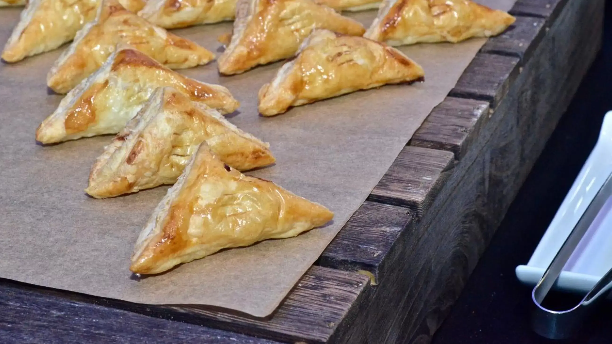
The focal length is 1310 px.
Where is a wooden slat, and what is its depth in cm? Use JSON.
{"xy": [367, 239], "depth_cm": 68.7}
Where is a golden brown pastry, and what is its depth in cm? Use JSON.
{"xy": [122, 96], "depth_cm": 80.7}
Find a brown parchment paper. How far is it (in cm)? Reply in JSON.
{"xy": [308, 144], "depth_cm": 77.8}
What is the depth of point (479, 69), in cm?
83.4
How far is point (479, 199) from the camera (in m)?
0.800
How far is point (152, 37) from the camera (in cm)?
87.2
